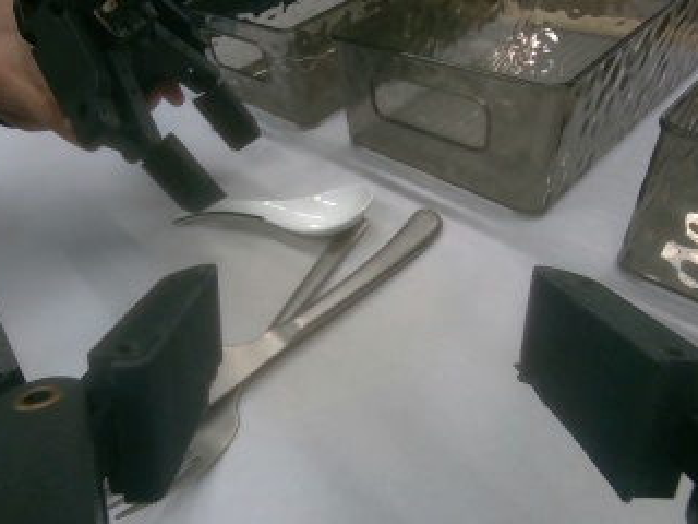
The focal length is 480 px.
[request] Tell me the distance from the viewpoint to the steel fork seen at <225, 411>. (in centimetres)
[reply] 19.9cm
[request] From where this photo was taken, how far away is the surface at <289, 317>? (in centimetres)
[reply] 22.9cm
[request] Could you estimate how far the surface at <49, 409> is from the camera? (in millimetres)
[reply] 61mm
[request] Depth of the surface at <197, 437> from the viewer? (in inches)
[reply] 7.5in
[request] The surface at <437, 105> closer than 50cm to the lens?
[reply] yes
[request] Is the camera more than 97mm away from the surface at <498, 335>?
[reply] yes
